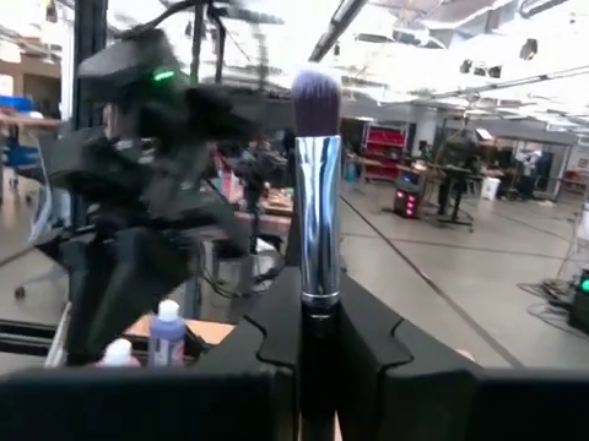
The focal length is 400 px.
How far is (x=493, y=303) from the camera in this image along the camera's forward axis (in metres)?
3.50

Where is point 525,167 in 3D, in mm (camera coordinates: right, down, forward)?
(3191, -740, 5616)

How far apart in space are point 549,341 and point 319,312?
3491mm

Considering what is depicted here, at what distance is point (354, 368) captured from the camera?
75 millimetres

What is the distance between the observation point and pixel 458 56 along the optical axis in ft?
17.16

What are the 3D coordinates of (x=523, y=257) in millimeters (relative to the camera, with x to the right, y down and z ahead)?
(2814, 460, 5013)

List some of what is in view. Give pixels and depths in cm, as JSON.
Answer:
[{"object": "brush", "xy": [315, 196], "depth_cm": 8.2}]

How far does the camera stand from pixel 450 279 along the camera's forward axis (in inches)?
154.06

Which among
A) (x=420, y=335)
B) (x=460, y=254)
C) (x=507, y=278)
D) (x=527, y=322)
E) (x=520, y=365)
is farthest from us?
(x=460, y=254)

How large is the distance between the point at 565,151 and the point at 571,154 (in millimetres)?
92

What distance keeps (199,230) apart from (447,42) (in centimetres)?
578.7

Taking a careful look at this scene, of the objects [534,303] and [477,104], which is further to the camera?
[477,104]

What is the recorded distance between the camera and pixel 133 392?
33mm

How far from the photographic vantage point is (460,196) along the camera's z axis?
5823 mm

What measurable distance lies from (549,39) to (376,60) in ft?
6.68

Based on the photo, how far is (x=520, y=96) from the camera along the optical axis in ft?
17.28

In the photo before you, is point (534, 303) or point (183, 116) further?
point (534, 303)

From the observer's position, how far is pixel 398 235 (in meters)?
5.20
